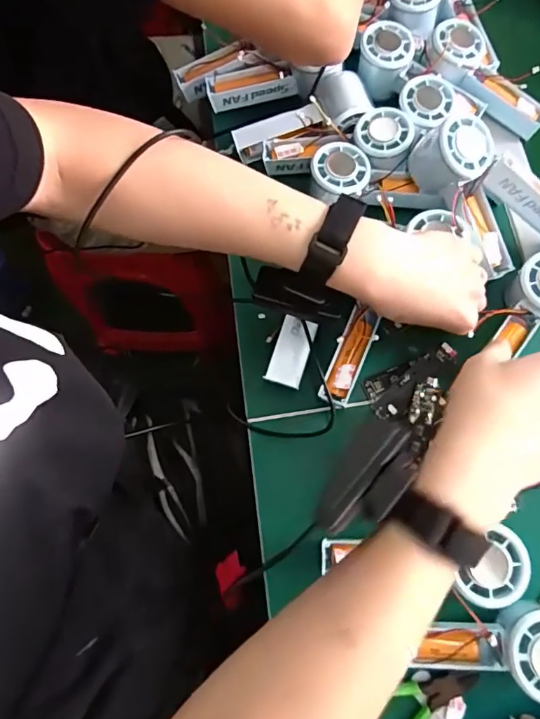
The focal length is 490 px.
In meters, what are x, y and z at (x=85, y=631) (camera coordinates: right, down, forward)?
(-0.142, 0.211, 0.409)

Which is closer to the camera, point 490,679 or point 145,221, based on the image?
point 145,221

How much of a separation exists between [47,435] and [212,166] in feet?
0.695

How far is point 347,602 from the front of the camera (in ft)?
0.833

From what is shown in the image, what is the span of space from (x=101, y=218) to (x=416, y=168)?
0.964 feet

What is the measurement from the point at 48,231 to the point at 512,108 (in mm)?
664

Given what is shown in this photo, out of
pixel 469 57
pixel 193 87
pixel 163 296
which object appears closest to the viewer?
pixel 469 57

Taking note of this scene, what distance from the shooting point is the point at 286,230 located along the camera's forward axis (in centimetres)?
33.1

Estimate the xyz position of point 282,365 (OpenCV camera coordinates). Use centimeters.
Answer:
(1.3, 0.4, 43.4)

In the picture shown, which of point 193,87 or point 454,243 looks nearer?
point 454,243

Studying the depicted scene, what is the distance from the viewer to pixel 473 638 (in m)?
0.361

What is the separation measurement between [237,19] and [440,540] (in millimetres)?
411

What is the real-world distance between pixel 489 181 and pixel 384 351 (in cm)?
18.3

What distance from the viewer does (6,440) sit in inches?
12.85

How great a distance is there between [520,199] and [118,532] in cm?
46.5

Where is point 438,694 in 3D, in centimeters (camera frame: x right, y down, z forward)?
(13.0, 25.5, 37.5)

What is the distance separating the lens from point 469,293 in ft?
1.205

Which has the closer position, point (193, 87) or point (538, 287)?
point (538, 287)

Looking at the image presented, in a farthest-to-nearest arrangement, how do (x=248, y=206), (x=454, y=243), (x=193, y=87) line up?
(x=193, y=87) > (x=454, y=243) > (x=248, y=206)

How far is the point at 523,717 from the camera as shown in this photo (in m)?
0.368

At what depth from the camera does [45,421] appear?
34.2cm

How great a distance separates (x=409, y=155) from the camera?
446mm

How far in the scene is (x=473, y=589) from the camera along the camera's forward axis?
35.2 cm
